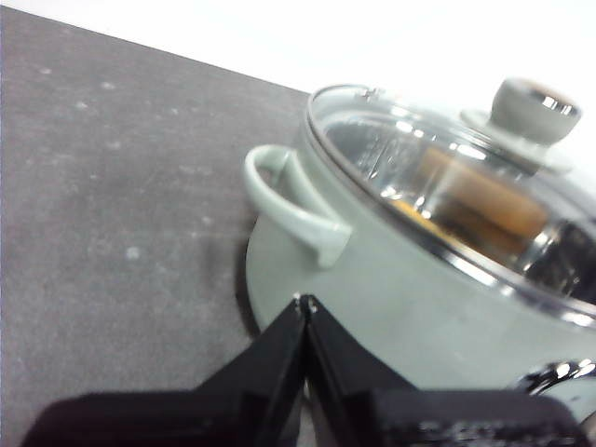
Q1. Which is the closer of the two, pixel [497, 430] or pixel [198, 375]?
A1. Pixel [497, 430]

Q2. what depth is pixel [400, 354] at
Roughly is fine.
A2. 8 in

Q3. Which is more close to camera, pixel [155, 298] or pixel [28, 393]?
A3. Pixel [28, 393]

Q4. distance camera pixel [177, 209]
Roughly is fine.
A4. 14 in

